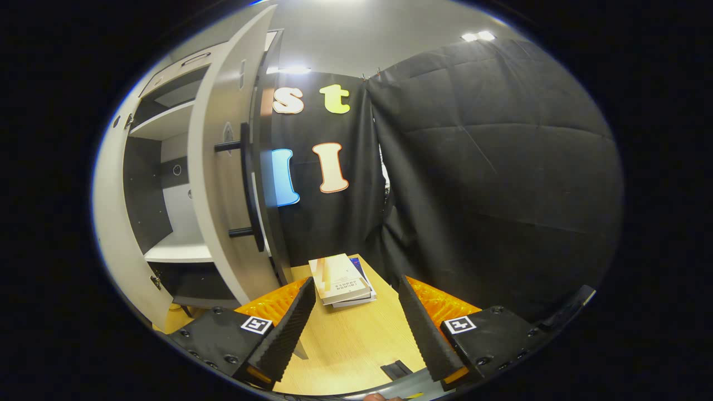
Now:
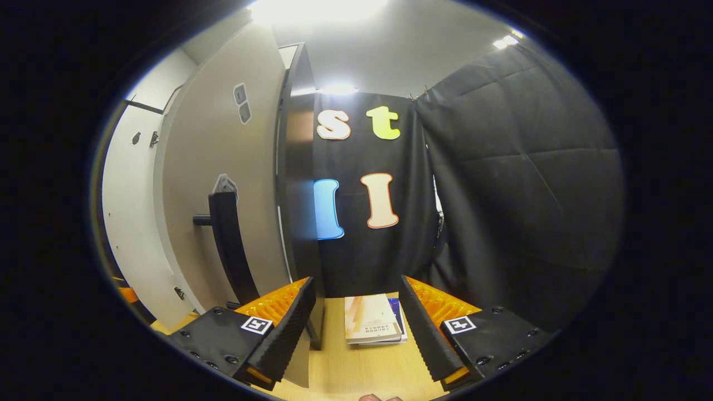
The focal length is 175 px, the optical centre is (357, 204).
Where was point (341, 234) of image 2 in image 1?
[297, 199]
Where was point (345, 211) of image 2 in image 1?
[299, 178]
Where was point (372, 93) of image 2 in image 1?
[327, 72]
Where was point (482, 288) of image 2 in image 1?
[431, 244]
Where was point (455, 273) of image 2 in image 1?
[406, 232]
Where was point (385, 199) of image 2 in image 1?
[335, 166]
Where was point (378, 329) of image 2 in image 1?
[347, 286]
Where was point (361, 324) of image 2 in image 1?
[331, 283]
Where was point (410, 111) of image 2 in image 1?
[360, 89]
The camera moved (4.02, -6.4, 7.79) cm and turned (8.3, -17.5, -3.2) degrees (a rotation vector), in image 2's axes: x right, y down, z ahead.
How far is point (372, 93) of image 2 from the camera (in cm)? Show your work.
Match in image 1: (327, 72)
Lens distortion: too large to triangulate
Estimated depth: about 91.8 cm
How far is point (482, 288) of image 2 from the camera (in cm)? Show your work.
Match in image 1: (431, 244)
Lens distortion: too large to triangulate
Estimated depth: about 51.2 cm
